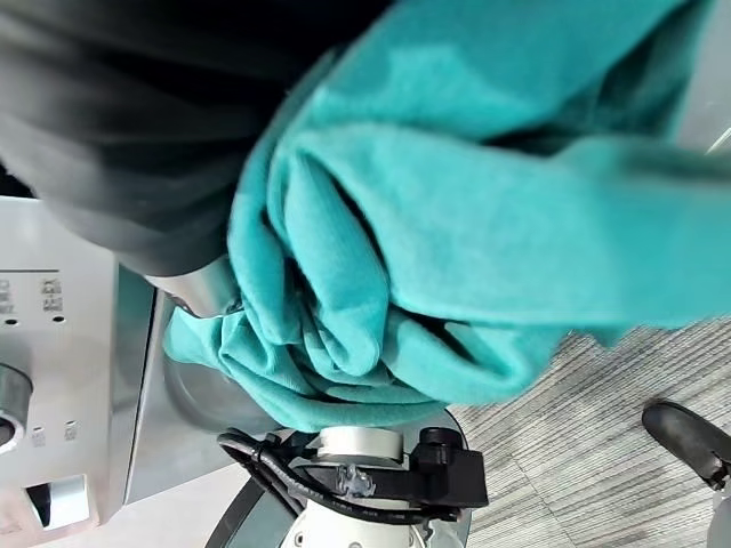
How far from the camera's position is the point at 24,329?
0.580 feet

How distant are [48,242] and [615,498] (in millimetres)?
889

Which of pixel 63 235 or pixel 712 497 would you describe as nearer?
pixel 63 235

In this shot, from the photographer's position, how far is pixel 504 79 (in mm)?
59

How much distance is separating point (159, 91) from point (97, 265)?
13.0 cm

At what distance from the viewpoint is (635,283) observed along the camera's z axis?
0.223 ft

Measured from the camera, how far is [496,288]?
2.52 inches

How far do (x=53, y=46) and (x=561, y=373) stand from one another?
795mm

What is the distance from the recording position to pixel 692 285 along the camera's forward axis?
0.225 ft

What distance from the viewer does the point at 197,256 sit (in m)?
0.096

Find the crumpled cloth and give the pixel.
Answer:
(457,228)

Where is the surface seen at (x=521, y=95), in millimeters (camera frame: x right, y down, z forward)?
(29, -33, 61)

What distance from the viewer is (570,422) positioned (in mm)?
689

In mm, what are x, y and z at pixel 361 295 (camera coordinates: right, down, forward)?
(3, 1, 72)

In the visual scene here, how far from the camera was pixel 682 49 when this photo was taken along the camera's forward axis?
0.059 m

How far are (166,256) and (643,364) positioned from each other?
735mm

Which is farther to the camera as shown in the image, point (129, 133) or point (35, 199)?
point (35, 199)

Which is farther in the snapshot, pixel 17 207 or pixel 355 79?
pixel 17 207
